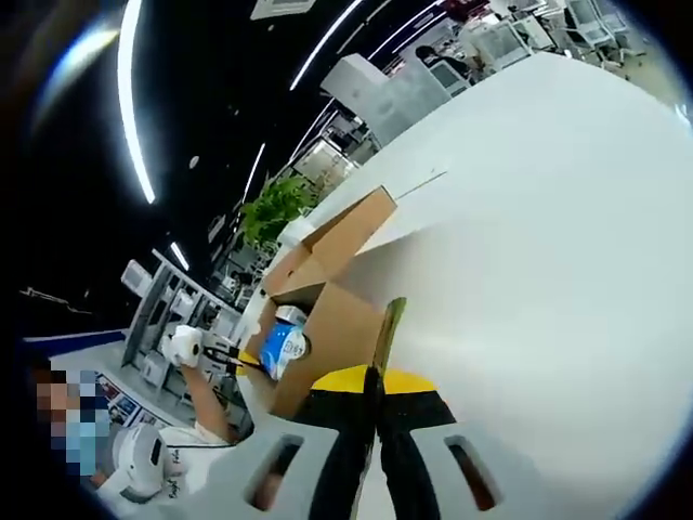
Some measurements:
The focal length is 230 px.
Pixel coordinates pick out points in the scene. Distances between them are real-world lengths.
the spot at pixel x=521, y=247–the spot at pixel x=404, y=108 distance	99.1cm
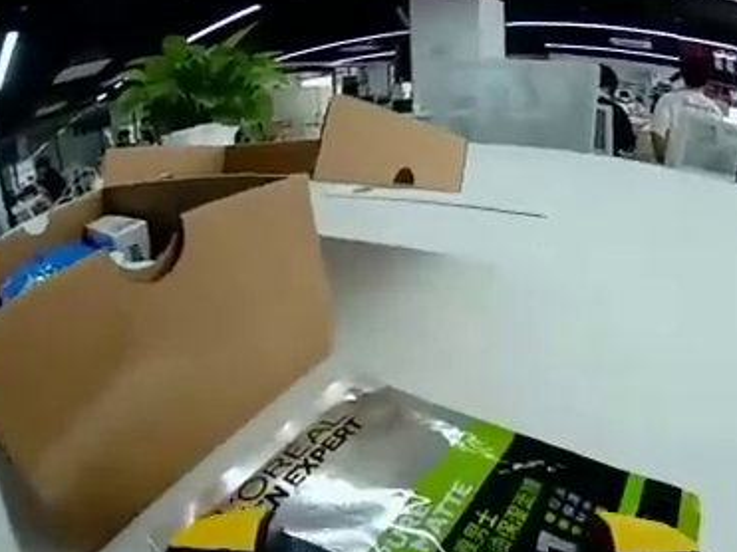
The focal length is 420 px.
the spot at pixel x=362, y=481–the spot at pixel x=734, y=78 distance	353.7cm
